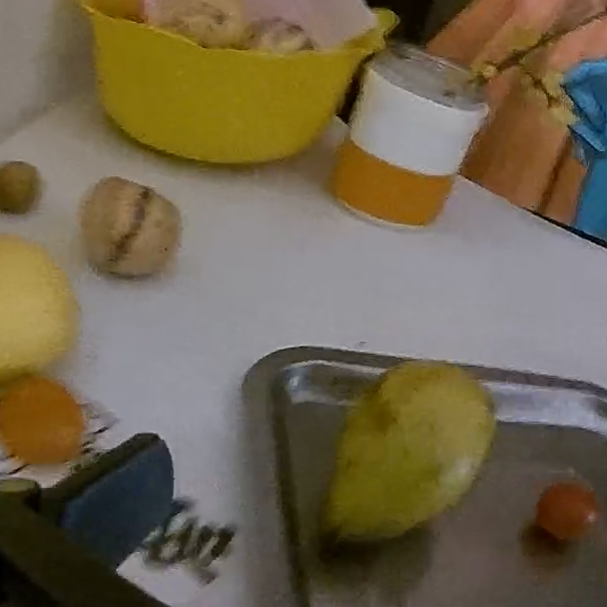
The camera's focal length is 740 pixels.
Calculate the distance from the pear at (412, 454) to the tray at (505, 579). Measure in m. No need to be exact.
The distance is about 0.07 m.
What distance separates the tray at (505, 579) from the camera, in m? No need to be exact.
Approximately 0.26 m.
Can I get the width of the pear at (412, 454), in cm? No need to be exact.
I'd say 5 cm.
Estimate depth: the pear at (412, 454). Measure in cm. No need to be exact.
It's 24 cm away.
